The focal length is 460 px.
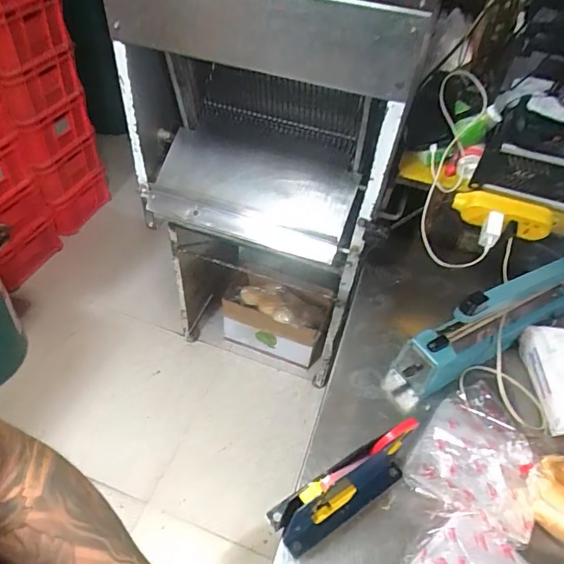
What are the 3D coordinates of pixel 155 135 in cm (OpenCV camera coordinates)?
(-30.6, -35.0, 112.1)

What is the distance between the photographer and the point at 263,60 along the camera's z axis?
0.81m

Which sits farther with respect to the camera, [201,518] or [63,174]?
[63,174]

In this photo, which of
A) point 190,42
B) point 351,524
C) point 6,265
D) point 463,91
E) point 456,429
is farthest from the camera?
point 6,265

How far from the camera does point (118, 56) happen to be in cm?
89.1

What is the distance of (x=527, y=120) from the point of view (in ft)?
2.47

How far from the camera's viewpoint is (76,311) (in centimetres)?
172.3

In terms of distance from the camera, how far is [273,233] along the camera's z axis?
3.269 ft

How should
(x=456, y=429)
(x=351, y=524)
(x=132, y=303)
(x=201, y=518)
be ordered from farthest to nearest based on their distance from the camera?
(x=132, y=303) > (x=201, y=518) > (x=456, y=429) > (x=351, y=524)

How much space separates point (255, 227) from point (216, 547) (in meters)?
0.88

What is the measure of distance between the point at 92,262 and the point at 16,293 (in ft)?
1.02

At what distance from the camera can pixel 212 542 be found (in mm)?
1231

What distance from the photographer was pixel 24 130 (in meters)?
1.63

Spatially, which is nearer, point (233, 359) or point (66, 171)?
point (233, 359)

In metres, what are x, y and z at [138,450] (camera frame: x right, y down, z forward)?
(-0.449, 0.527, 1.396)

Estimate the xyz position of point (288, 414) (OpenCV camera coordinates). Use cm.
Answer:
(2.0, 42.5, 146.5)

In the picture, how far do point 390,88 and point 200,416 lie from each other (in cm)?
113.1

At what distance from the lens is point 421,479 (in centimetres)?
66.5

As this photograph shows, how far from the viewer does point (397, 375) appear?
817 mm

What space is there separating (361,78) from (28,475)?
664 millimetres

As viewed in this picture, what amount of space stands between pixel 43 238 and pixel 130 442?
818mm

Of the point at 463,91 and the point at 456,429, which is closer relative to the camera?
the point at 456,429

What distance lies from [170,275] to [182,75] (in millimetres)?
934
